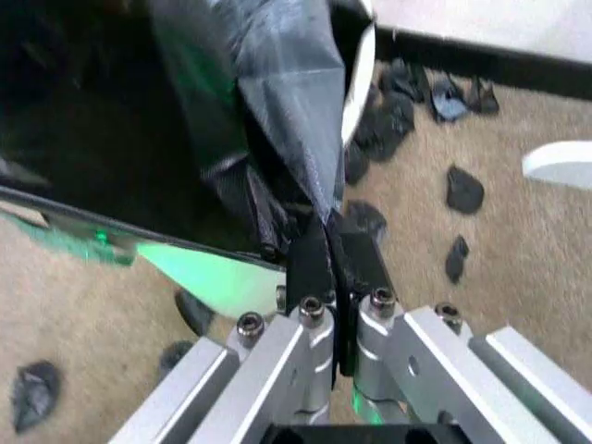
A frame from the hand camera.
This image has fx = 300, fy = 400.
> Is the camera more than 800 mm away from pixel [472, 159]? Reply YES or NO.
NO
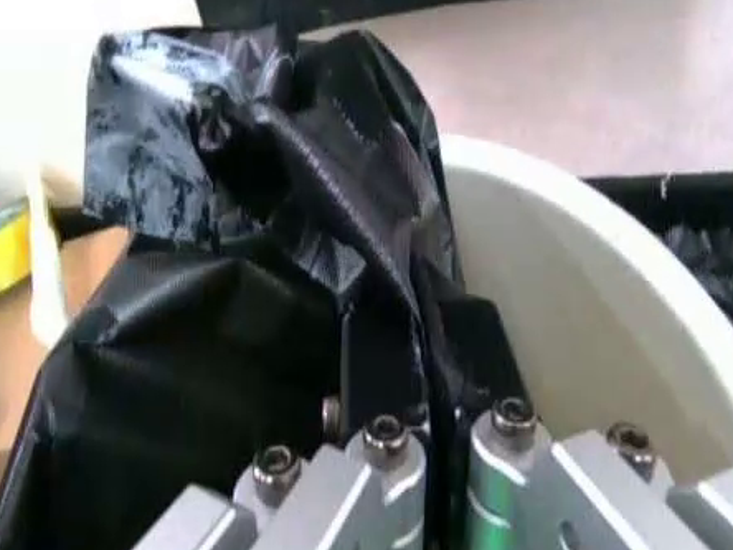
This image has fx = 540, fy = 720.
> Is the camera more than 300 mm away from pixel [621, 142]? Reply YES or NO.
YES
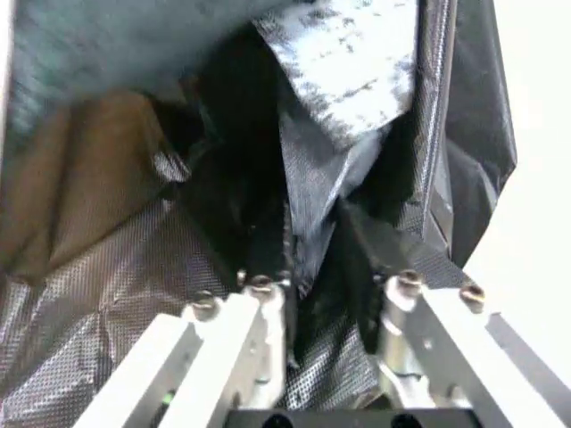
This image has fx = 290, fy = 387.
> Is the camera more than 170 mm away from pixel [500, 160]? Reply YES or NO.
YES
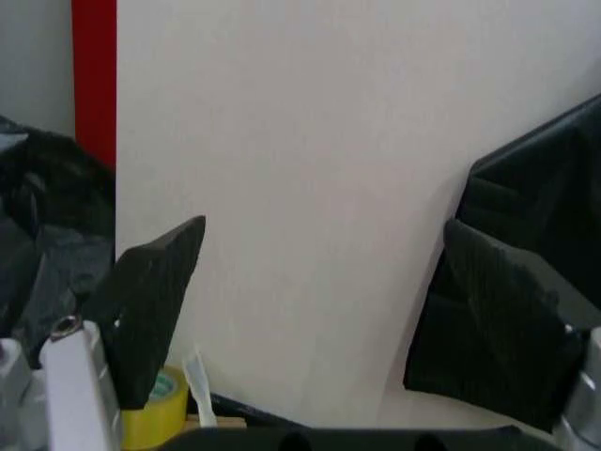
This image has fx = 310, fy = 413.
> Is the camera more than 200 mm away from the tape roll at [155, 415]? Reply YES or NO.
YES
